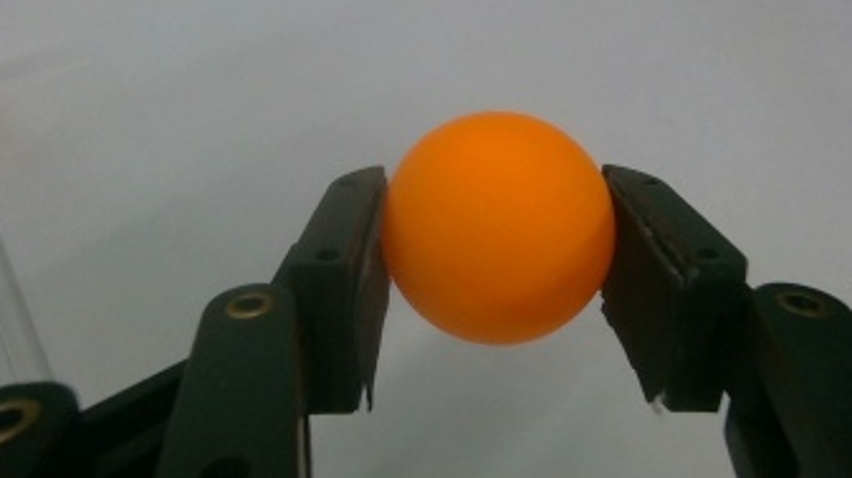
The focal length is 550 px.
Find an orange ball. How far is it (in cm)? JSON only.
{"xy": [496, 233], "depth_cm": 6.9}
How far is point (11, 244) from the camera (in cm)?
16.7
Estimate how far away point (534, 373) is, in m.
0.178
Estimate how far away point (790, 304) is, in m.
0.067
